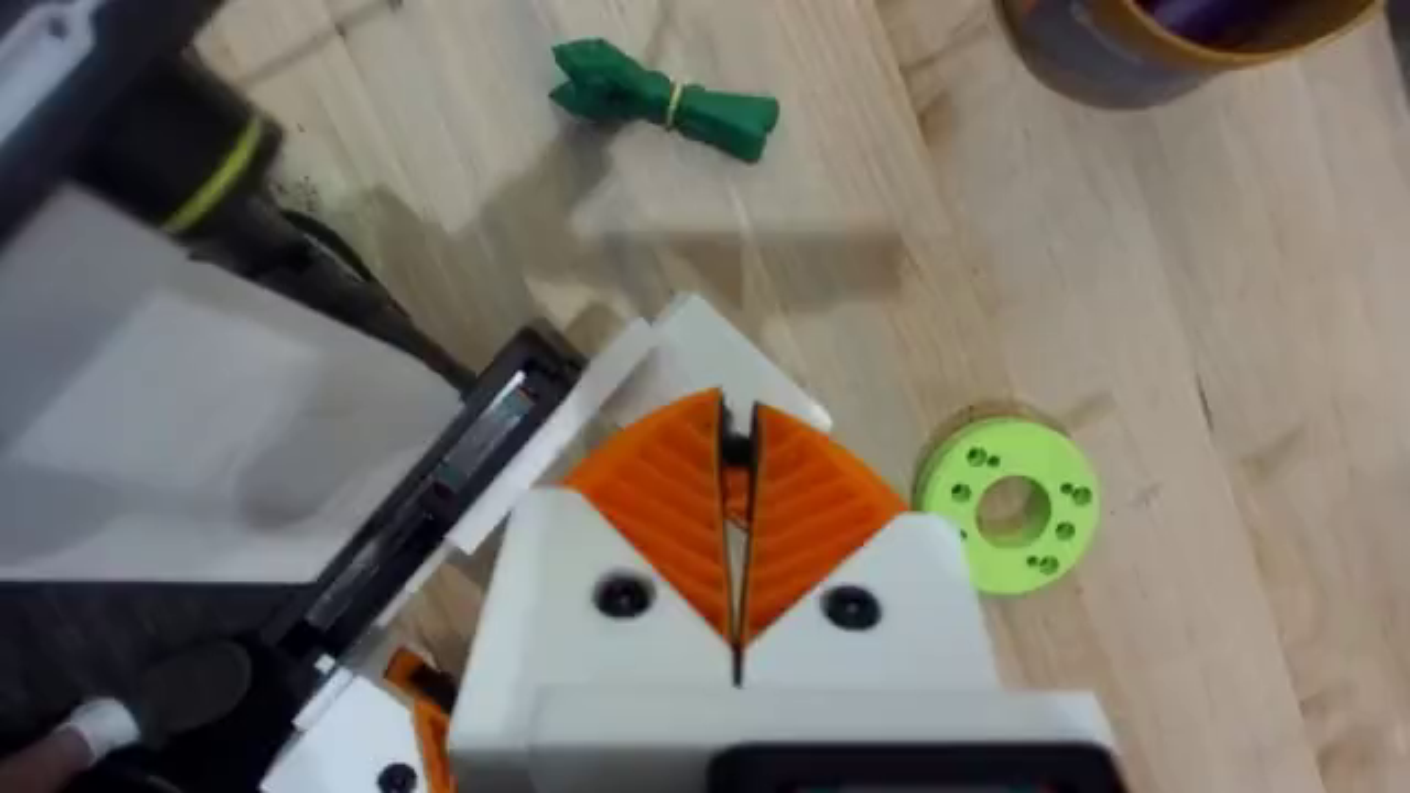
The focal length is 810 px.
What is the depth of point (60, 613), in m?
1.198
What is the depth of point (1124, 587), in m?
0.421
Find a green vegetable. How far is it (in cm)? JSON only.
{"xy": [659, 100], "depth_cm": 34.1}
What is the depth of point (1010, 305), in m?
0.393
